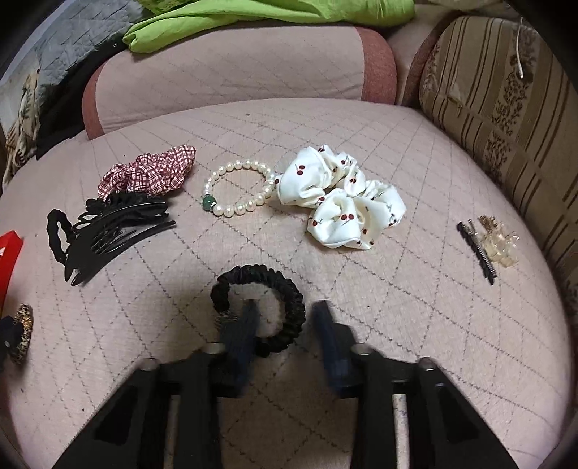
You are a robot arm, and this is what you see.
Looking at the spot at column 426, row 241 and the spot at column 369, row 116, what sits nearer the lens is the spot at column 426, row 241.
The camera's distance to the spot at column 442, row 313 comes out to 12cm.
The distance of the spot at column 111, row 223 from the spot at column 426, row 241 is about 25cm.
